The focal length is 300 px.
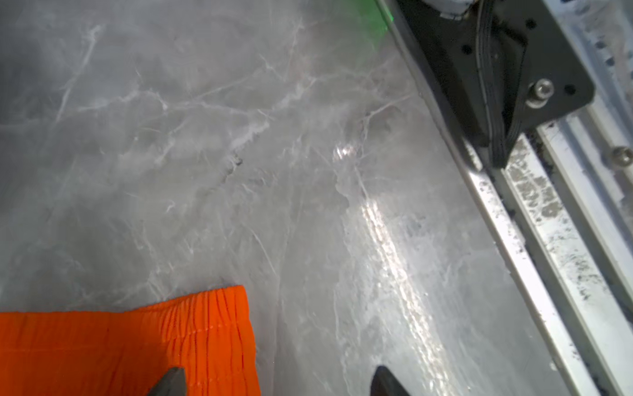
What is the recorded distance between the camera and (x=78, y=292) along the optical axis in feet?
0.438

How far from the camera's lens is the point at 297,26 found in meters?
0.184

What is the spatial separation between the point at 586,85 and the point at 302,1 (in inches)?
6.30

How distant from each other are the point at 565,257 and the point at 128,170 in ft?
0.757

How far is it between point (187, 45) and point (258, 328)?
152 mm

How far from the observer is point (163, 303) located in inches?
5.43

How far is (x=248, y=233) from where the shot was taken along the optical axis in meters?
0.152

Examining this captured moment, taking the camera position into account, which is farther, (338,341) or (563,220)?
(563,220)

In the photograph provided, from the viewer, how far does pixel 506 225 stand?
0.171 metres

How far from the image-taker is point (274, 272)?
0.492 feet

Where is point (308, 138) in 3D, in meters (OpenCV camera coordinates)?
(-0.006, -0.030, 0.169)

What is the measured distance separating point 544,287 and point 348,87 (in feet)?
0.464

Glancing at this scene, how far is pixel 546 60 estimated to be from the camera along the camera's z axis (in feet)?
0.591

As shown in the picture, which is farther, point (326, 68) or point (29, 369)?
point (326, 68)

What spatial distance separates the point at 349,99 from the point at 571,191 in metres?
0.127

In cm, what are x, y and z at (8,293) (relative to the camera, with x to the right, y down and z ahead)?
(-15.1, 4.3, 12.8)

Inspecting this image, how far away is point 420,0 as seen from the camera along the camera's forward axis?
0.184m

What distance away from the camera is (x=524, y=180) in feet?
0.581

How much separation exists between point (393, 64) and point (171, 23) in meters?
0.132

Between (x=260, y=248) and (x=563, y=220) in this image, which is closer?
(x=260, y=248)

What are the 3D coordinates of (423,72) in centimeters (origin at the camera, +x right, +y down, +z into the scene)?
(6.0, -6.7, 18.6)
